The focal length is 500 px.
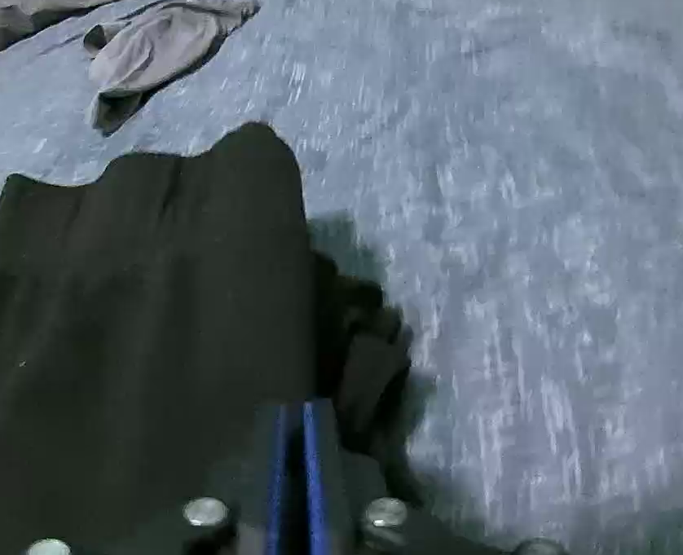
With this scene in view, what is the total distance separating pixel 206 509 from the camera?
2.91 inches

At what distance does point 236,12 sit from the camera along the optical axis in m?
0.489

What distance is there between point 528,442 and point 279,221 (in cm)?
12.7

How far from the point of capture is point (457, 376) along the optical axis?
0.668 ft

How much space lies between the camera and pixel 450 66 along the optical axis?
349 millimetres

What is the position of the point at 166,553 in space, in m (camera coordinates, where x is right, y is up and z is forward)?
(-0.025, -0.041, 0.062)

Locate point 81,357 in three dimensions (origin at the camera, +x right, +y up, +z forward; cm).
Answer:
(-9.1, -2.8, 15.7)

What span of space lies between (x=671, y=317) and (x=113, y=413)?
23.0 centimetres

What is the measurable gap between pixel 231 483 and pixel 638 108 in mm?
328

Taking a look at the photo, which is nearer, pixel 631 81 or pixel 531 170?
pixel 531 170

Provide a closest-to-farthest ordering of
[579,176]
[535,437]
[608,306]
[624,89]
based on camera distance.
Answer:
[535,437] < [608,306] < [579,176] < [624,89]

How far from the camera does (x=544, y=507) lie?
6.39 inches

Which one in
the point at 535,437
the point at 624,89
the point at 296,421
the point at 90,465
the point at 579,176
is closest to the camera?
the point at 296,421

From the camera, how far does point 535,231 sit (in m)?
0.239

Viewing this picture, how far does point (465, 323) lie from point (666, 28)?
347 mm

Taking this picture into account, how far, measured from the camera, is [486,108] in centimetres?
30.8

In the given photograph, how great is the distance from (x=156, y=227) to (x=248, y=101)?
23.6 cm

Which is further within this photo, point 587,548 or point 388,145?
point 388,145

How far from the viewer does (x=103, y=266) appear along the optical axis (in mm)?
173

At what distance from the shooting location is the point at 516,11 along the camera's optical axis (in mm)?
385

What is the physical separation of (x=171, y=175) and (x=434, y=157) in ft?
0.528

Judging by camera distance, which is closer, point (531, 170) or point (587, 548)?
point (587, 548)

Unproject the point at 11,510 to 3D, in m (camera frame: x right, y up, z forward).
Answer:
(-0.110, -0.080, 0.129)
